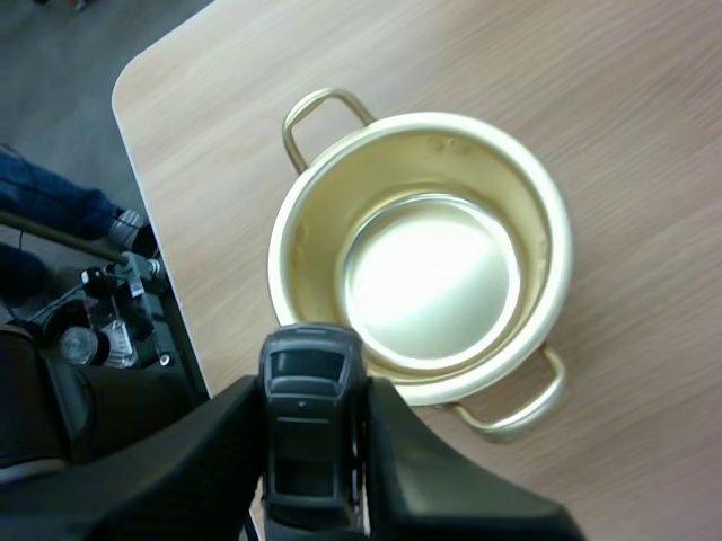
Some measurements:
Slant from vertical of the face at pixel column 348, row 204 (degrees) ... 13°
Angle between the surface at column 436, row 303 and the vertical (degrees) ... 87°
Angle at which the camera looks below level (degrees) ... 67°
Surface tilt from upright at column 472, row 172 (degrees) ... 12°
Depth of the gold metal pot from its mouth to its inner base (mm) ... 65 mm
